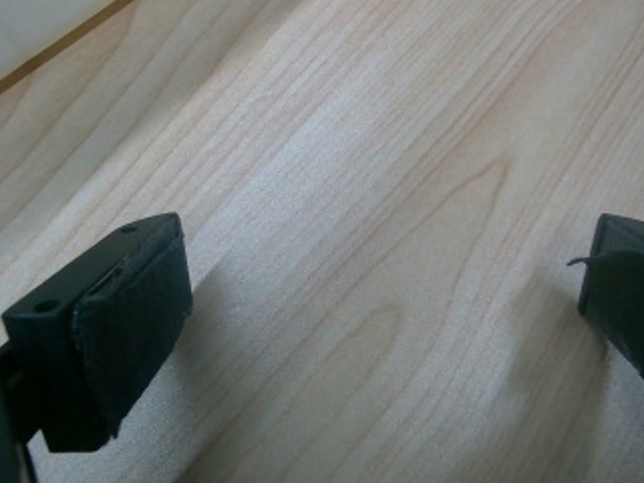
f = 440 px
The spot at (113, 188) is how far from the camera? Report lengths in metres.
0.113
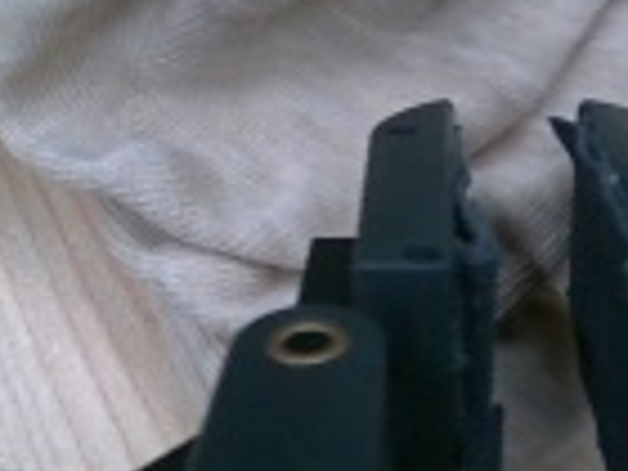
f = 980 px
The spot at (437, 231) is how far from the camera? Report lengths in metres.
0.071
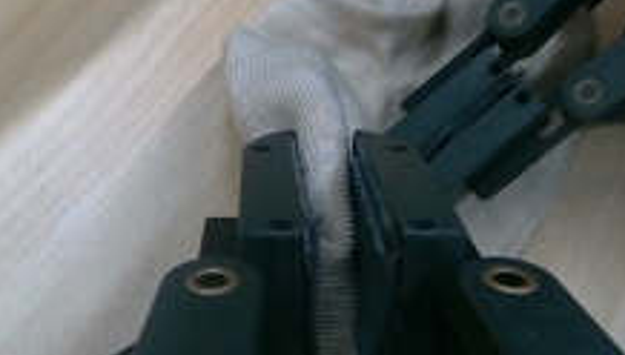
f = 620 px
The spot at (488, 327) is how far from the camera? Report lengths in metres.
0.064
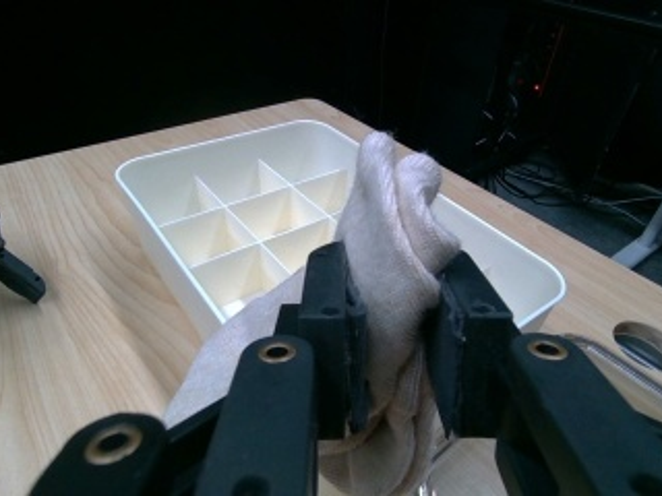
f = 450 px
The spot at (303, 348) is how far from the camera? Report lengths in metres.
0.069
